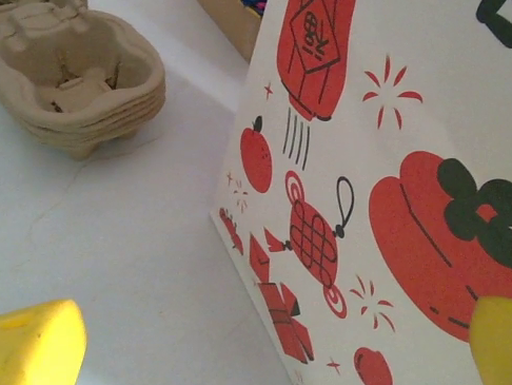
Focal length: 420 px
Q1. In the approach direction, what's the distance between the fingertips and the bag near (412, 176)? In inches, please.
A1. 1.7

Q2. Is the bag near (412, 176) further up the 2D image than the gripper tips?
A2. yes

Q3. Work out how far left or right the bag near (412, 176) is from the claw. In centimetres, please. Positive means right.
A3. +4.2

